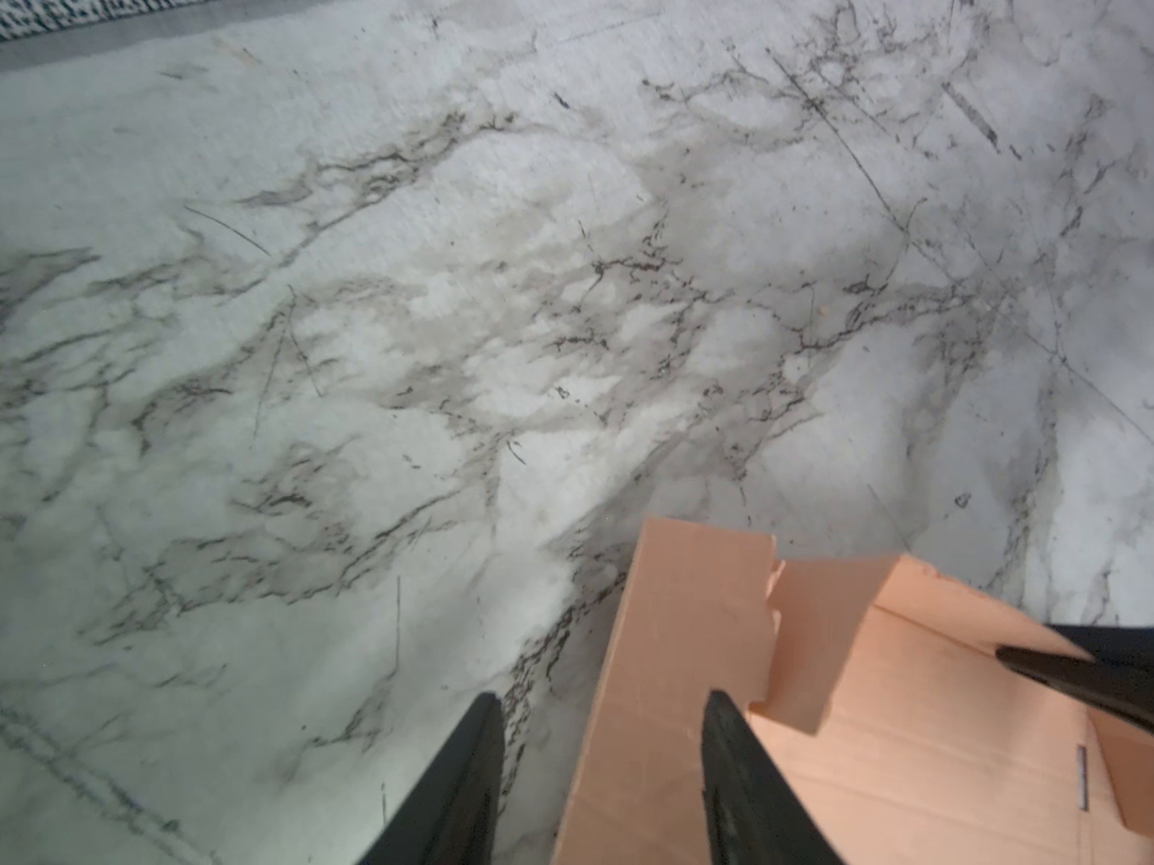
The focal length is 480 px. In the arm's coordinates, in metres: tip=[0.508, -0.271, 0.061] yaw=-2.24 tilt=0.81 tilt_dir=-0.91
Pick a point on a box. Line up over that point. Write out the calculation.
Box: at (937, 761)
Going straight down, the gripper lands at: (553, 686)
Error right in the image ≈ 0.126 m
Error up in the image ≈ -0.025 m
Image right, in the arm's axes = (cos(yaw), sin(yaw)) = (cos(-2.24), sin(-2.24)) = (-0.620, -0.784)
Image up, in the arm's axes = (-sin(yaw), cos(yaw)) = (0.784, -0.620)
Move = error right × image right + error up × image up = 0.126 × (-0.620, -0.784) + (-0.025) × (0.784, -0.620) = (-0.098, -0.083) m
Target = tip + move = (0.508, -0.271) + (-0.098, -0.083) = (0.410, -0.354) m
Distance to move = √((-0.098)² + (-0.083)²) = 0.128 m
Already lined up (within 0.02 m)? 0.128 ≥ 0.02, so no
